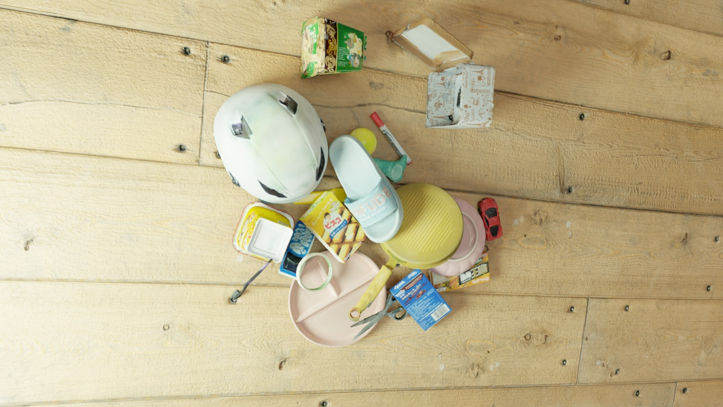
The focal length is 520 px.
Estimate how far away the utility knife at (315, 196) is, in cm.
114.3
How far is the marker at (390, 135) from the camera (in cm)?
118.4
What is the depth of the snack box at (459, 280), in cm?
126.6
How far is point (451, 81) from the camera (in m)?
1.052
